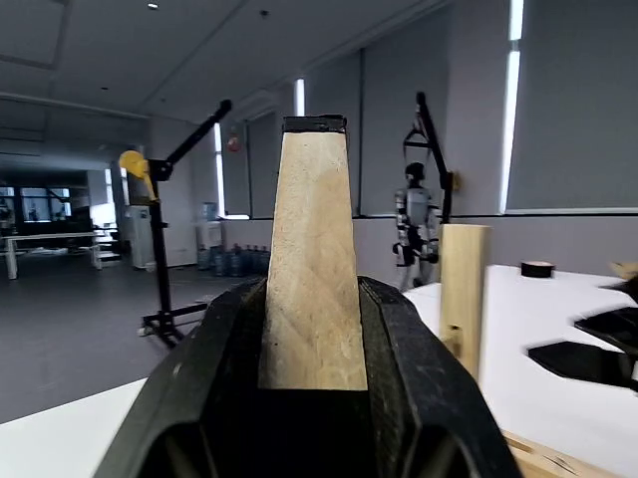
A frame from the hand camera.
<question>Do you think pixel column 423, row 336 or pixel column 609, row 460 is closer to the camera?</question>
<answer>Pixel column 423, row 336.</answer>
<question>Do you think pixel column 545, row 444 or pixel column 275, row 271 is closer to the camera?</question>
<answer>Pixel column 275, row 271.</answer>
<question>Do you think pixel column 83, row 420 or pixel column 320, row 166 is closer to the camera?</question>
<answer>Pixel column 320, row 166.</answer>
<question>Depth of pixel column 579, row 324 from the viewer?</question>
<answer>248 mm.</answer>
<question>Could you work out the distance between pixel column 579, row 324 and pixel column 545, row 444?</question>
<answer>152 mm.</answer>
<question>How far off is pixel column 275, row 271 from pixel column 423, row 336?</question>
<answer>47 mm.</answer>
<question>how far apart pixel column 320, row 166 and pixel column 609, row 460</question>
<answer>396 mm.</answer>
